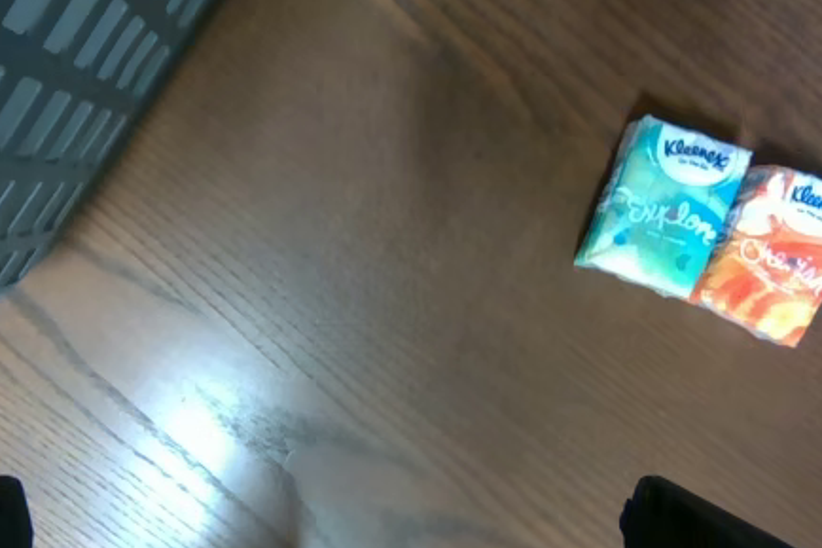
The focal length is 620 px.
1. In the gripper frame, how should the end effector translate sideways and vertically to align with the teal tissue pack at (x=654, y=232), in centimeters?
Right: 15.5 centimeters and down: 2.5 centimeters.
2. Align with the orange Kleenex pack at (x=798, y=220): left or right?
Right.
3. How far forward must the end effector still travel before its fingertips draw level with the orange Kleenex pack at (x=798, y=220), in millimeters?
Around 195 millimeters.
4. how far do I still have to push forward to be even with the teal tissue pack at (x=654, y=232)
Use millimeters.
Around 197 millimeters.
